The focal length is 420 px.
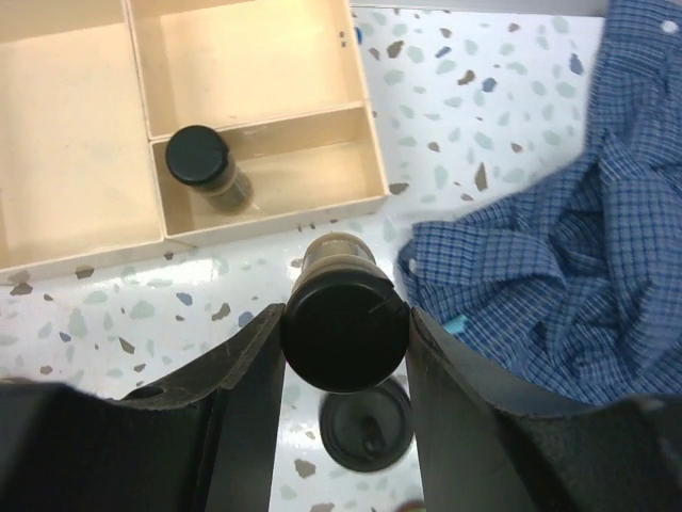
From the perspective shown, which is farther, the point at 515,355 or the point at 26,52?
the point at 26,52

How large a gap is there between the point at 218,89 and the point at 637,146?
381mm

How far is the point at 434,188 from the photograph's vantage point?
0.388 meters

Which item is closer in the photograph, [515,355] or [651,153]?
[515,355]

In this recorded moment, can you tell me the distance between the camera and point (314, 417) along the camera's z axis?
0.369m

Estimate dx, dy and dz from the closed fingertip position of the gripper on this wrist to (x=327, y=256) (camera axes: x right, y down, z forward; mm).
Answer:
(-7, -20, 9)

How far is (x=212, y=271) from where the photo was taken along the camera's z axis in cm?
37.4

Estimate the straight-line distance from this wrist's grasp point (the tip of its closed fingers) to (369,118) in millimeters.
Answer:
205

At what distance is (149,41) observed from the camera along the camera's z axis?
341 mm

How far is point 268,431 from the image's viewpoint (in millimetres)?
111

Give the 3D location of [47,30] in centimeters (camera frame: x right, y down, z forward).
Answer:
(-27.1, -20.8, 37.1)

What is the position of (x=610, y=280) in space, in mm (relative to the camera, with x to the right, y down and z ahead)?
(205, 14, 327)

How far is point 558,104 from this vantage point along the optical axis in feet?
1.312

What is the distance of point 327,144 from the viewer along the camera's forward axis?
1.250ft

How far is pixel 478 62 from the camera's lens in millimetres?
399

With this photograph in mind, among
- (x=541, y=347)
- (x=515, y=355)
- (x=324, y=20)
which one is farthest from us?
(x=324, y=20)

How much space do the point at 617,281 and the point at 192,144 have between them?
322mm

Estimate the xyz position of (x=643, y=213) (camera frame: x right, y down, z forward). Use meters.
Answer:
(0.223, -0.037, 0.314)

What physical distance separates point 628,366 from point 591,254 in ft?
0.314

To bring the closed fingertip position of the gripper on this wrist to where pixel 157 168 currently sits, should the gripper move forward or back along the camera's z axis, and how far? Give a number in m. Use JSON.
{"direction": "forward", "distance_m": 0.156}

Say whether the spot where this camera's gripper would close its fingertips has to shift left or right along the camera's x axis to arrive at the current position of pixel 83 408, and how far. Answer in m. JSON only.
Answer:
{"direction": "left", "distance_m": 0.025}

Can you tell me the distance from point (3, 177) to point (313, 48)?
301 mm

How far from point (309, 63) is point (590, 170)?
266 millimetres

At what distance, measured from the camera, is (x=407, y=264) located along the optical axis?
366 mm

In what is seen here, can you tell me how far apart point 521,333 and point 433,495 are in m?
0.232

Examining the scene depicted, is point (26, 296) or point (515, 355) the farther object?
point (26, 296)

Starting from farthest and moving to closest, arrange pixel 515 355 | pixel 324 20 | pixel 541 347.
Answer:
1. pixel 324 20
2. pixel 541 347
3. pixel 515 355
